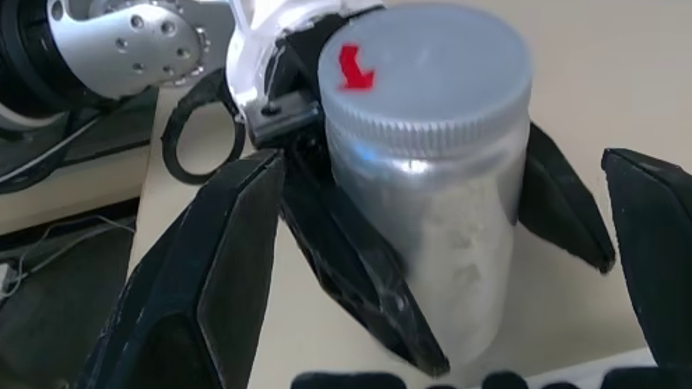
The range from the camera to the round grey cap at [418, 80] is 12.9 cm.
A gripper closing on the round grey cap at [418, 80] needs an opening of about 4.9 cm.
